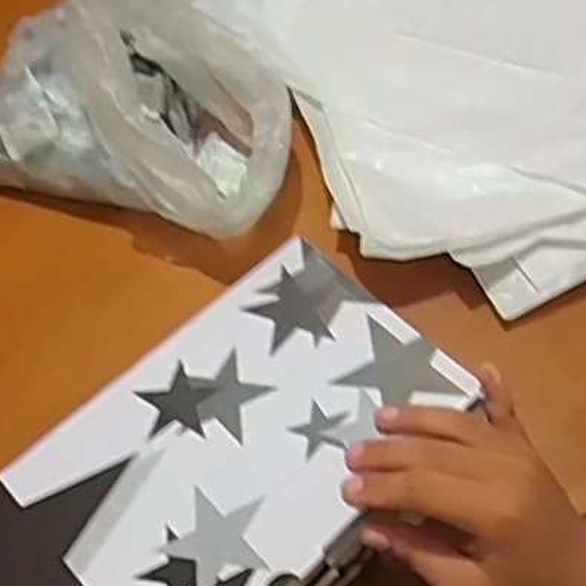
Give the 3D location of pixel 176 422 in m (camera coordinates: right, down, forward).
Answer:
(-0.059, 0.067, 0.438)

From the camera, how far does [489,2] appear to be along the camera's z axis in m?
0.674

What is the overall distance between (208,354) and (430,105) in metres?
0.280

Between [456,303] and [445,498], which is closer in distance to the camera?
[445,498]

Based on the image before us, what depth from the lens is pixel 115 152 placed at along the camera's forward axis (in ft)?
1.906

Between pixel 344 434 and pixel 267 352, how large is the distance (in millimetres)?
66

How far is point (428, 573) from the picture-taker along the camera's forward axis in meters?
0.386

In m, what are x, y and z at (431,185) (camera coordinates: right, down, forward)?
(0.096, -0.074, 0.577)

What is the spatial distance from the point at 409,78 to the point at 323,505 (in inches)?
14.64

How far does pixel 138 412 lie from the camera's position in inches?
17.48

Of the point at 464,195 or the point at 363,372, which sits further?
the point at 464,195

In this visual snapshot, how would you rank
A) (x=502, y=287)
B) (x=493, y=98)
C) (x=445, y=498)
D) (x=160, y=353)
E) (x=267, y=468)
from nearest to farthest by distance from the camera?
1. (x=445, y=498)
2. (x=267, y=468)
3. (x=160, y=353)
4. (x=502, y=287)
5. (x=493, y=98)

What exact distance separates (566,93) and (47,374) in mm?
422

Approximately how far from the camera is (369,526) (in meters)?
0.394

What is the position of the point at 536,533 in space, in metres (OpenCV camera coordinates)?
(0.109, 0.107, 0.364)

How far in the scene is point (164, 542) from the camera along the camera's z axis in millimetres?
406

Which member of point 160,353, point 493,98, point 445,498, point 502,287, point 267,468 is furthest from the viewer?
point 493,98

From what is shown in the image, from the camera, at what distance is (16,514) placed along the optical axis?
1.394 ft

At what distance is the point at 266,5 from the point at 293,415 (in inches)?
15.46

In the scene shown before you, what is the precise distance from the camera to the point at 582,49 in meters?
0.632

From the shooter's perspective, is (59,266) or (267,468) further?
(59,266)

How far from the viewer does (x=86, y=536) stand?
41.5 centimetres

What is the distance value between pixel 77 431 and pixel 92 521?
50 millimetres
